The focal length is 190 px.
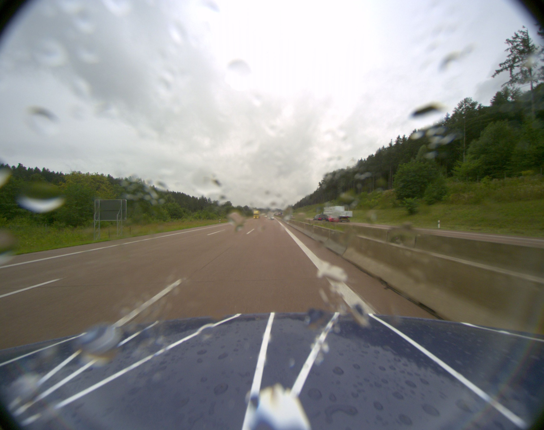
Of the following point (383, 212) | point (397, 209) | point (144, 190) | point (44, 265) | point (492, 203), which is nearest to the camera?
point (44, 265)

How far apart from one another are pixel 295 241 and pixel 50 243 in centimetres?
1746

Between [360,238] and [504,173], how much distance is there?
47.6 meters

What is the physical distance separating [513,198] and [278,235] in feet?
107

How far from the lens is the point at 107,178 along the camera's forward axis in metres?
42.8

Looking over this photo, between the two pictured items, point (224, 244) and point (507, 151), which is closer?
point (224, 244)

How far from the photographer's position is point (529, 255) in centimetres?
764

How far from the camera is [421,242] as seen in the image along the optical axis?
6.06 metres

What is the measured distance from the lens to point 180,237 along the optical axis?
644 inches

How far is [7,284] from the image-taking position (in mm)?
5303

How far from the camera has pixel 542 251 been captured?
854cm

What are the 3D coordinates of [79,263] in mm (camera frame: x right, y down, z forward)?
(-7717, 1841, 7629)

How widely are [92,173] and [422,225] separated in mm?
64454

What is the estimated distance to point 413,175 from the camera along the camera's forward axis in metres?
44.1

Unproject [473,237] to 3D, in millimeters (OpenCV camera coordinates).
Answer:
(14346, 1489, 13681)

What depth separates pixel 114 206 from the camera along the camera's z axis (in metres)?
18.6

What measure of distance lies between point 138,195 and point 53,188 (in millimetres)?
21436

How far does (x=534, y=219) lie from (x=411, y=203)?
19471 mm

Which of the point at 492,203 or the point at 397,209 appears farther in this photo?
the point at 397,209

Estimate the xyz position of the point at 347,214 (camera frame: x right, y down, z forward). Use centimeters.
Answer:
(1539, -54, 3955)

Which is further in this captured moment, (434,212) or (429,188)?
(429,188)

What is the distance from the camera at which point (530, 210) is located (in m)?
21.4

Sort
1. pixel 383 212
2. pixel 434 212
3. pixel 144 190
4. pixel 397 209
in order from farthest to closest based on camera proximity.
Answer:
1. pixel 144 190
2. pixel 383 212
3. pixel 397 209
4. pixel 434 212
